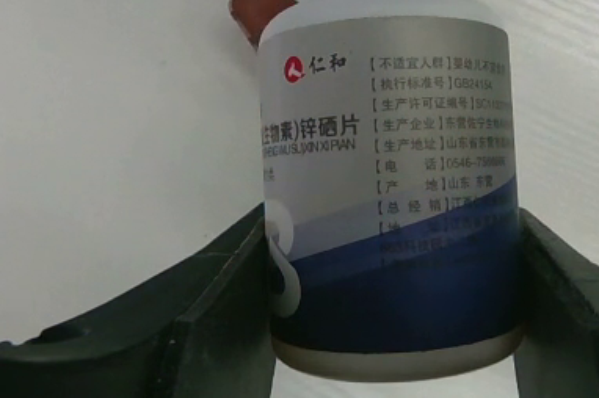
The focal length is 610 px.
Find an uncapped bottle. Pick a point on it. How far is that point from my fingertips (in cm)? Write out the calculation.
Where the fingertips would meet: pixel (394, 224), depth ≈ 14.9 cm
Uncapped bottle: pixel (391, 82), depth ≈ 10.0 cm
Forward = object depth - fingertip depth = 10.0 - 14.9 = -4.9 cm
Right of the fingertips ≈ -0.1 cm
Down from the fingertips ≈ -2.9 cm
Total distance = sqrt(forward^2 + right^2 + down^2) = sqrt((-4.9)^2 + (-0.1)^2 + (-2.9)^2) = 5.7 cm
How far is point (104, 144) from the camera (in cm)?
23.1
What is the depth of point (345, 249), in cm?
10.0
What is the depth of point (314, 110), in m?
0.103
